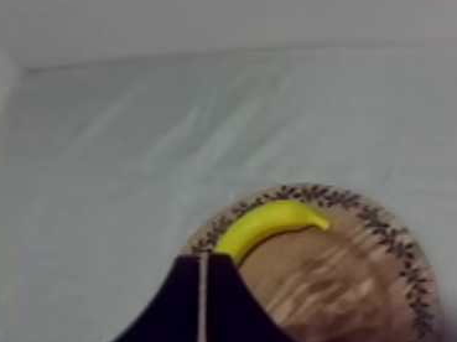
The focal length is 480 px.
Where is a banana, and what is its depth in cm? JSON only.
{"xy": [282, 214], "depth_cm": 50.1}
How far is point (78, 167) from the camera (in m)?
0.720
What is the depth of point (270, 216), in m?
0.503
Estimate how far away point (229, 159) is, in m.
0.607
